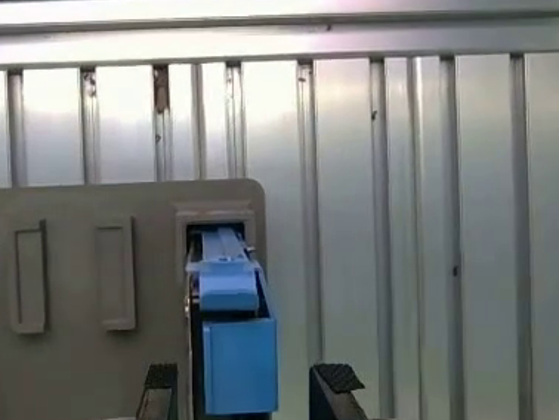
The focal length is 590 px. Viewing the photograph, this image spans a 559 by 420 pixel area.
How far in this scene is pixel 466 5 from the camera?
0.327m

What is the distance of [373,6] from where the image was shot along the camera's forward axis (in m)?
0.320

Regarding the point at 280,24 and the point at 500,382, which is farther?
the point at 500,382

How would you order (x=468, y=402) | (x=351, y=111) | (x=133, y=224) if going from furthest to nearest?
(x=468, y=402), (x=351, y=111), (x=133, y=224)

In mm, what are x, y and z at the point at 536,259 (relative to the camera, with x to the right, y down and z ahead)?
(142, 27, 348)

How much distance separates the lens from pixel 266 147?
32.2 centimetres

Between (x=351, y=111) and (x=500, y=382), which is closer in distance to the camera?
(x=351, y=111)

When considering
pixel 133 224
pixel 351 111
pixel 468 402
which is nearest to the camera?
pixel 133 224

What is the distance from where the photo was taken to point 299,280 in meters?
0.330

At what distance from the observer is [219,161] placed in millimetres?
318

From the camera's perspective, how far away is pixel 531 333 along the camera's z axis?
0.351 metres

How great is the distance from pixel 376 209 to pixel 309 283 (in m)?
0.055

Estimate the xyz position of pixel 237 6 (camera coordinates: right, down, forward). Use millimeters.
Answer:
(-23, -110, 311)

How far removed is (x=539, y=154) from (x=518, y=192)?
0.080ft

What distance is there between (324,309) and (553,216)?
0.139 m

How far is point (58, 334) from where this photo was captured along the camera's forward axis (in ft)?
0.999

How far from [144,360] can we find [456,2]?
10.12 inches

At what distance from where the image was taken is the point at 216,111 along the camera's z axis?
1.037 ft

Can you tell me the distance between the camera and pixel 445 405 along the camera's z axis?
0.348 m

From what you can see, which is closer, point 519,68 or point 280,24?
point 280,24

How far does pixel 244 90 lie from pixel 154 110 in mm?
50

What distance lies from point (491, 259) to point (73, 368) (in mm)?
236

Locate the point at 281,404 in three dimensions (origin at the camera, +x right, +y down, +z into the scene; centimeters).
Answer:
(0.0, 10.8, 33.9)
